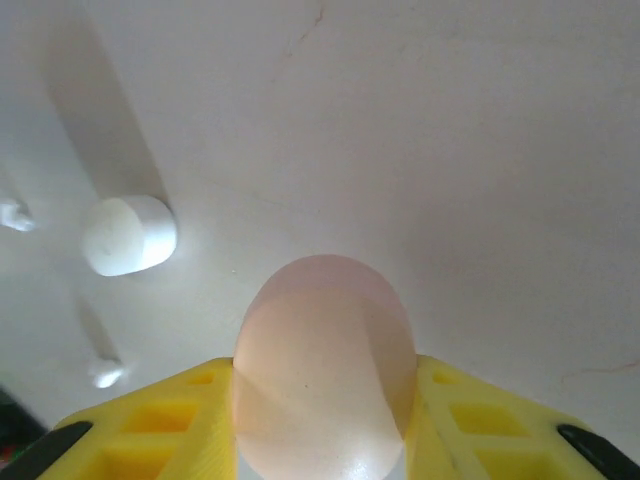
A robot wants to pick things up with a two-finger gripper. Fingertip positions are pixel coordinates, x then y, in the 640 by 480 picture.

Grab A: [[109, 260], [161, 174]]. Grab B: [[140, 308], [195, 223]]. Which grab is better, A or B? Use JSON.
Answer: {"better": "A", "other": "slips"}

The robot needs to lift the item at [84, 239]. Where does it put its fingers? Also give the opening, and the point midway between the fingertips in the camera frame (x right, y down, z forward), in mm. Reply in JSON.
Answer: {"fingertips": [[126, 177], [155, 284]], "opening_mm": 62, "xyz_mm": [-100, -5, 221]}

